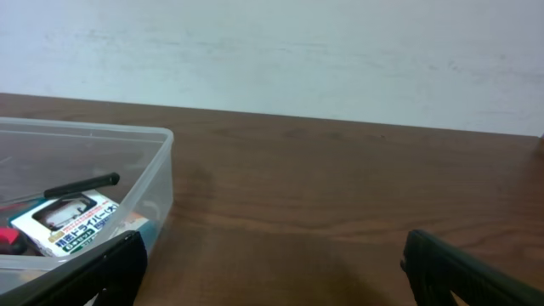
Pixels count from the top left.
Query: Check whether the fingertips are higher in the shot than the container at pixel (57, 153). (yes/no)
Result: No.
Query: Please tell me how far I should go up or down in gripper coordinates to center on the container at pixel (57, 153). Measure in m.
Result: 0.069 down
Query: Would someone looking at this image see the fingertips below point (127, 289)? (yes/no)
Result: No.
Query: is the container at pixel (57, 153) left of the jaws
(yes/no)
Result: Yes.
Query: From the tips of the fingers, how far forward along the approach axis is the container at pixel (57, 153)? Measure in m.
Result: 0.228
